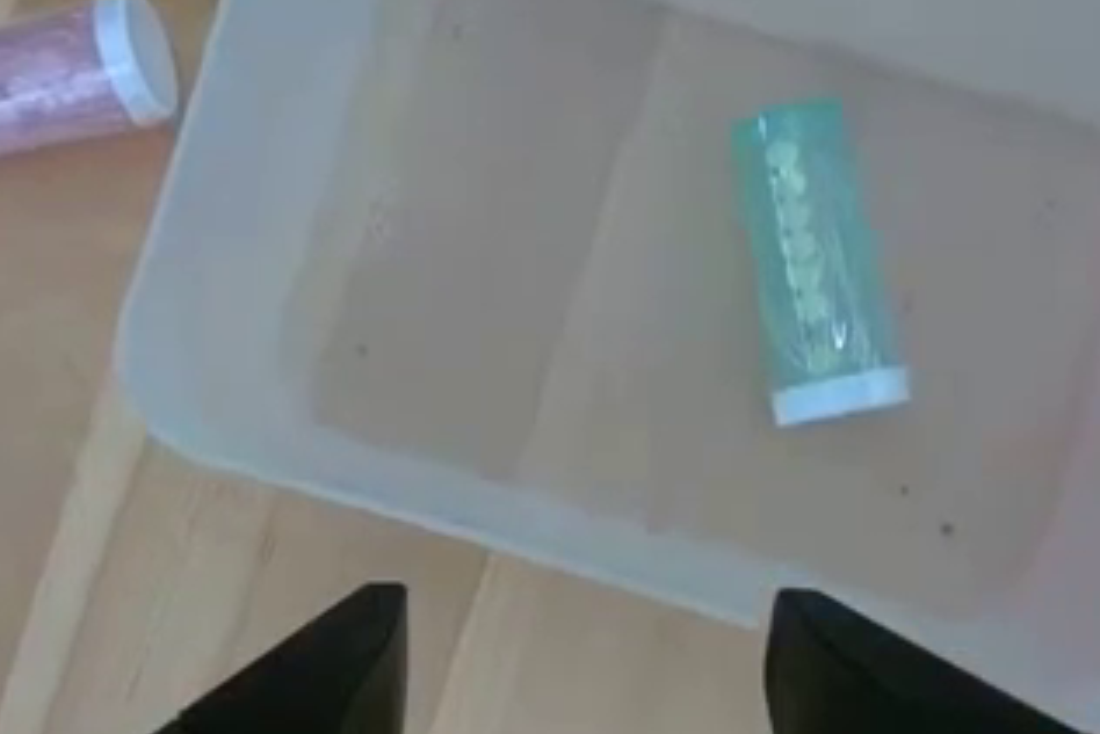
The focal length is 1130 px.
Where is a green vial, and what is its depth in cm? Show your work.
Position in the image: (823, 297)
Opposite edges: (787, 105), (845, 416)
Span in the image = sqrt((845 - 787)**2 + (416 - 105)**2) = 316 px
True span ~ 6.5 cm
Depth = focal length * true span / span in the image = 1130 * 6.5 / 316 = 23.2 cm
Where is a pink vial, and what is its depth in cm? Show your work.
Position in the image: (57, 78)
Opposite edges: (0, 30), (36, 147)
Span in the image = sqrt((36 - 0)**2 + (147 - 30)**2) = 122 px
True span ~ 2.5 cm
Depth = focal length * true span / span in the image = 1130 * 2.5 / 122 = 23.2 cm
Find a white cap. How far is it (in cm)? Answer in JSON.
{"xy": [127, 26], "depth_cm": 23.2}
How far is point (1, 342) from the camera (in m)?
0.252
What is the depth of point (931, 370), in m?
0.240
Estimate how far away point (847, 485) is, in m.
0.241
